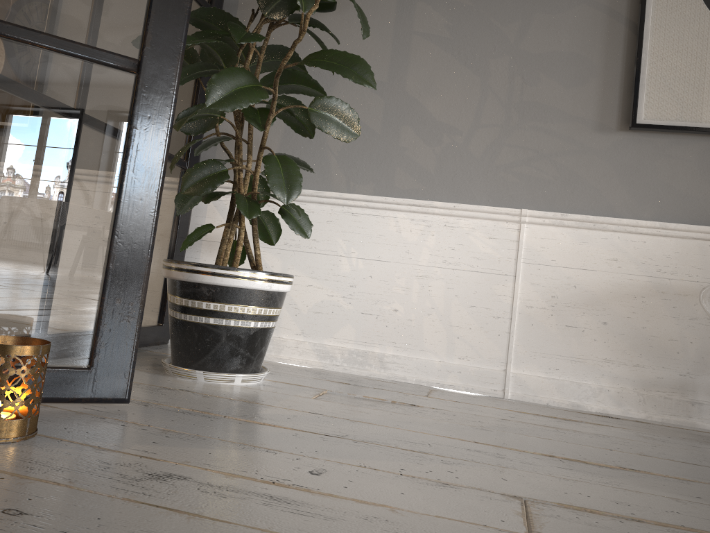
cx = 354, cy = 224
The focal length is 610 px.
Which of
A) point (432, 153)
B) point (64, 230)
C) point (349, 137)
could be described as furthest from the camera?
point (432, 153)

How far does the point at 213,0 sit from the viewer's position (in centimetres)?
224

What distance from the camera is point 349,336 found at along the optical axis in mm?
2066

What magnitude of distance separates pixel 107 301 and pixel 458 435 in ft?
2.51

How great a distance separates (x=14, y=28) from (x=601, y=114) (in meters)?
1.66

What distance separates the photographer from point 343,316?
2.08 m

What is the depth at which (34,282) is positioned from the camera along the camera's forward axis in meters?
1.10

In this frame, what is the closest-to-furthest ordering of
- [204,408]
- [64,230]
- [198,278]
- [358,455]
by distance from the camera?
[358,455] → [64,230] → [204,408] → [198,278]

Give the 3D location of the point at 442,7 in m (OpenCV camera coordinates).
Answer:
(0.31, -0.75, 2.14)

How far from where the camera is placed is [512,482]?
101 cm

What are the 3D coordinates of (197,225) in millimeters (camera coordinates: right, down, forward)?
(-572, 2, 2233)

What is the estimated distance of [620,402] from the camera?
1.85m

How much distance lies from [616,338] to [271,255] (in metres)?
1.16

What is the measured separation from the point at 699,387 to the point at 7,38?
1976 millimetres

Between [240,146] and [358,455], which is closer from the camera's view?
[358,455]

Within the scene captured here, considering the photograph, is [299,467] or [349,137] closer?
[299,467]

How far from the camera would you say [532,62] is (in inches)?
80.7

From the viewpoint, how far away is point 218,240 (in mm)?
2209

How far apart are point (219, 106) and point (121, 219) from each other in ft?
1.13

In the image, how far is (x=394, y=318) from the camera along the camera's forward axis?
2.04 m

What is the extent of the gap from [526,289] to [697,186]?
61 centimetres

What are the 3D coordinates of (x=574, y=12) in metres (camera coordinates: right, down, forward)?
(0.73, -0.70, 2.04)

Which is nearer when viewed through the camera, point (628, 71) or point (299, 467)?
point (299, 467)
